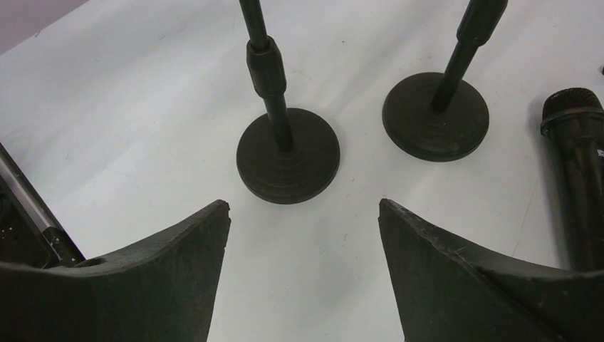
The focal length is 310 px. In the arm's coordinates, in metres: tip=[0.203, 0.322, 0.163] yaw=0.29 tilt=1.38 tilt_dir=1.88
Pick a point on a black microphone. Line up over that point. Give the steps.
Black microphone: pixel (573, 113)
Spot straight below the gripper: (323, 268)
Offset right in the picture ≈ 0.236 m
Offset up in the picture ≈ 0.122 m
Picture right, in the arm's axes = (cos(yaw), sin(yaw)) = (cos(0.29), sin(0.29)) = (0.958, 0.286)
Picture up, in the arm's axes = (-sin(yaw), cos(yaw)) = (-0.286, 0.958)
Move = offset right × picture right + offset up × picture up = 0.236 × (0.958, 0.286) + 0.122 × (-0.286, 0.958) = (0.191, 0.184) m
Target = tip + move = (0.203, 0.322) + (0.191, 0.184) = (0.394, 0.506) m
Distance to move = √(0.191² + 0.184²) = 0.265 m
Lined up before moving (within 0.02 m)? 0.265 ≥ 0.02, so no
